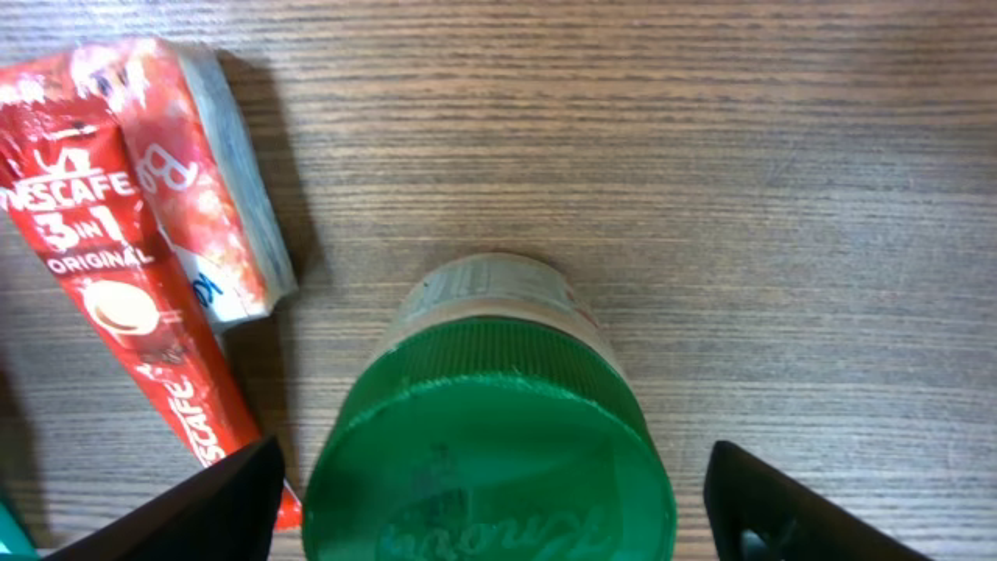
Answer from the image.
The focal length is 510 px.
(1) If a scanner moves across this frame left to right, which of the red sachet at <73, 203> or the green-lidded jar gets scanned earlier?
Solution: The red sachet.
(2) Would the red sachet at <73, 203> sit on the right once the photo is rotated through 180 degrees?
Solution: Yes.
